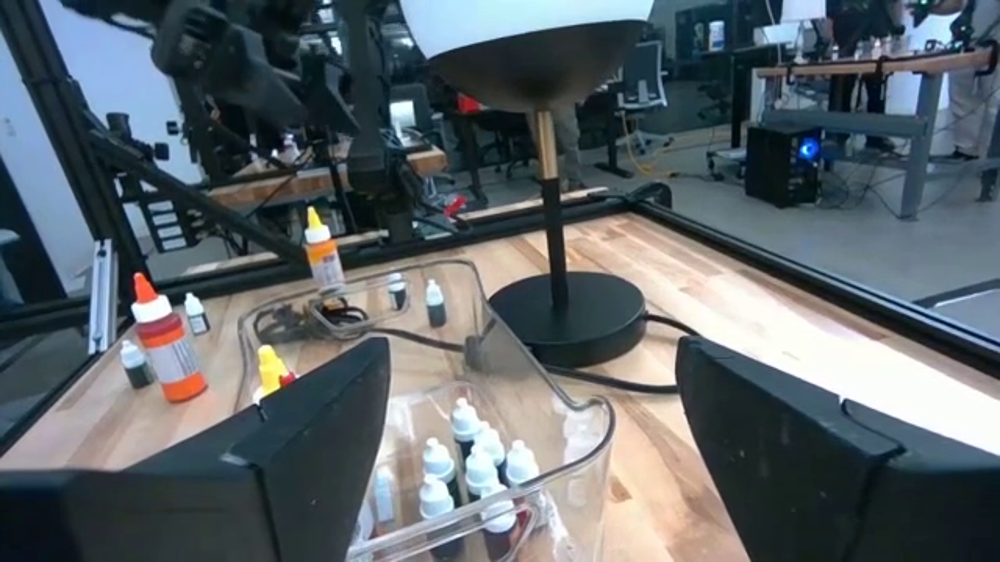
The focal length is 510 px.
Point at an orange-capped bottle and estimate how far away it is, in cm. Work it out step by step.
Location: (161, 333)
Opposite edges: (138, 273), (188, 399)
Apparent size = sqrt((188 - 138)**2 + (399 - 273)**2) = 136 px
Actual size ~ 12.1 cm
Depth = focal length * actual size / apparent size = 510 * 12.1 / 136 = 45.4 cm
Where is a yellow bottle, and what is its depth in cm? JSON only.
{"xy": [272, 366], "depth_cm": 26.1}
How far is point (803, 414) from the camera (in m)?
0.07
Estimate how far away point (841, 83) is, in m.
3.25
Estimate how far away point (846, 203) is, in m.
3.24
